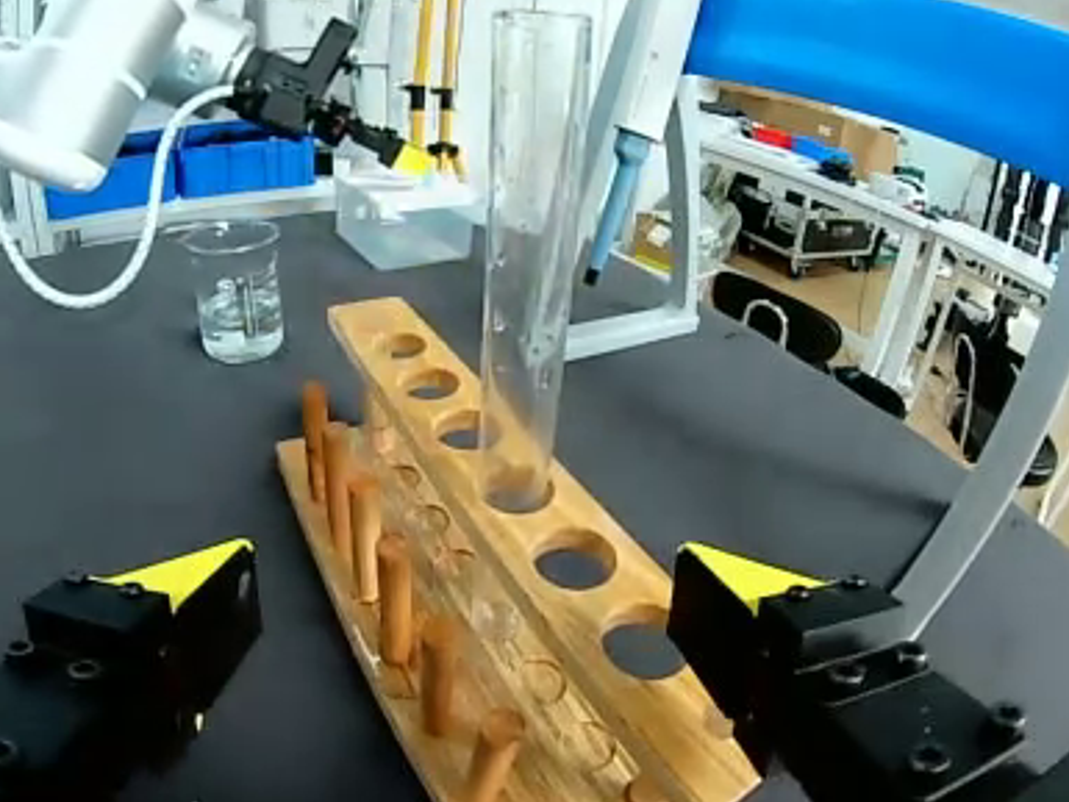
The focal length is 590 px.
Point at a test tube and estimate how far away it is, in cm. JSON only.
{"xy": [542, 51], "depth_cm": 10.3}
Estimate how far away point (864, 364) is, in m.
1.58
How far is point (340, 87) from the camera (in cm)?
211.9
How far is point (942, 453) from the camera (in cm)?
30.9
